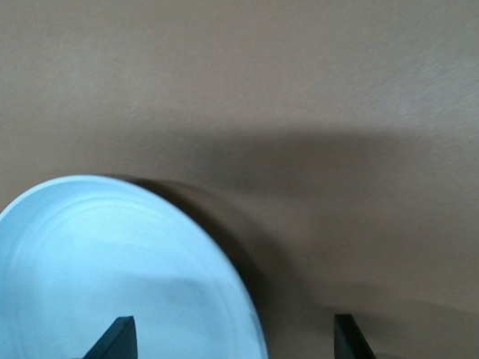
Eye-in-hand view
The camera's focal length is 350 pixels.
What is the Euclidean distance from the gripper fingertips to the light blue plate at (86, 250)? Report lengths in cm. 11.1 centimetres.
